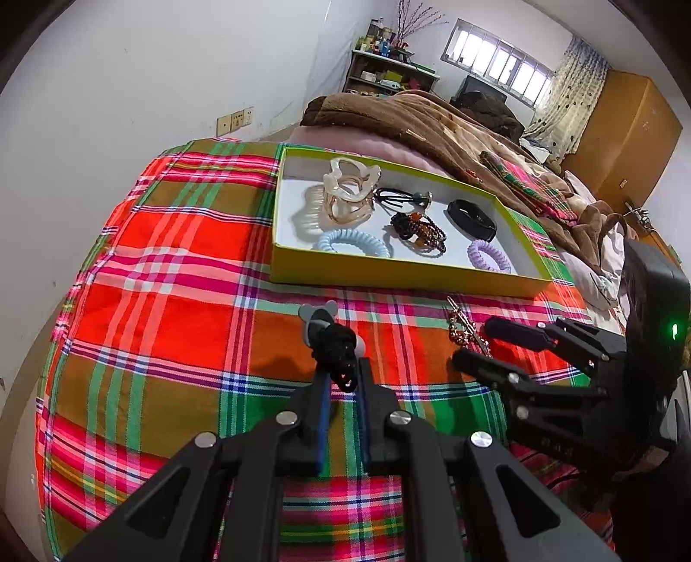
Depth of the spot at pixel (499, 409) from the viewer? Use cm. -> Roughly 15.2 cm
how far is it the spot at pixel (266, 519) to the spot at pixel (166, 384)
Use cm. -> Roughly 10.5 cm
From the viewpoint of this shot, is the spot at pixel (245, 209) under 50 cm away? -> Yes
